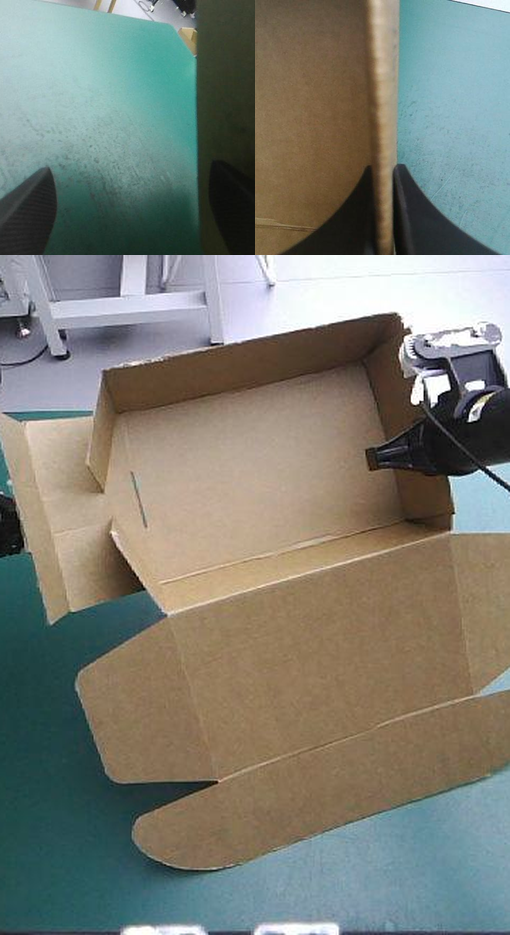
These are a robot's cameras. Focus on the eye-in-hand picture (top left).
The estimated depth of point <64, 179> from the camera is 356 millimetres.
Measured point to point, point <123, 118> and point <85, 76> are 107 millimetres apart.
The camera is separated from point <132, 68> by 616 millimetres.
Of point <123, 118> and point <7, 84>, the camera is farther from point <123, 118>.
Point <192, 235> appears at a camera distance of 454 millimetres.
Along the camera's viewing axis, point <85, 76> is 491 millimetres out.
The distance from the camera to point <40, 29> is 479 millimetres.
